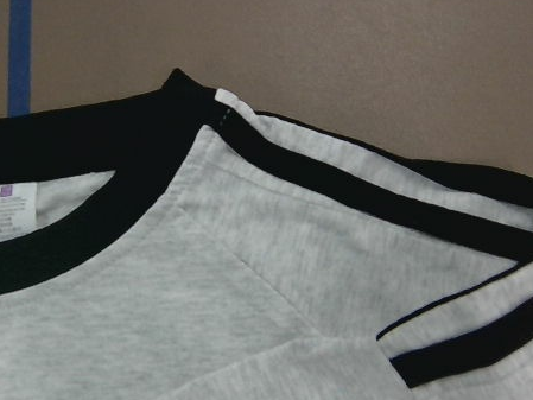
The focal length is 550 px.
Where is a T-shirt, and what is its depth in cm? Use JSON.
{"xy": [27, 277], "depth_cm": 21.4}
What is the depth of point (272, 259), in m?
0.206
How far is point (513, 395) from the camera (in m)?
0.162
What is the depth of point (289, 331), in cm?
19.8
